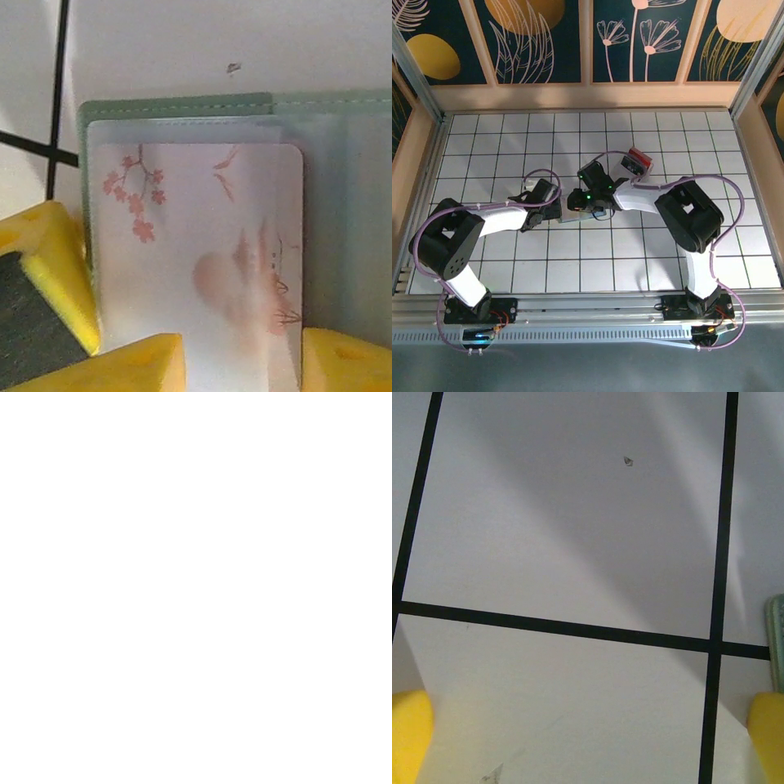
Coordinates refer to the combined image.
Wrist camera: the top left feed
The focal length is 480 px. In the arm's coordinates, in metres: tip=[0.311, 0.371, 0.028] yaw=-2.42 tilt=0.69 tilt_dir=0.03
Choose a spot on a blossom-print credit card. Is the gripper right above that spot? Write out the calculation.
Blossom-print credit card: pixel (206, 236)
Spot straight below the gripper: (270, 335)
Error right in the image: about -0.016 m
Error up in the image: about 0.022 m
Image right, in the arm's axes = (cos(yaw), sin(yaw)) = (cos(-2.42), sin(-2.42)) = (-0.751, -0.661)
Image up, in the arm's axes = (-sin(yaw), cos(yaw)) = (0.661, -0.751)
Move = error right * image right + error up * image up = -0.016 * (-0.751, -0.661) + 0.022 * (0.661, -0.751) = (0.027, -0.006) m
New position = tip + move = (0.311, 0.371) + (0.027, -0.006) = (0.338, 0.365) m
Length of the move = sqrt(0.027^2 + (-0.006)^2) = 0.028 m
Lined up (within 0.02 m)? 0.028 >= 0.02, so no
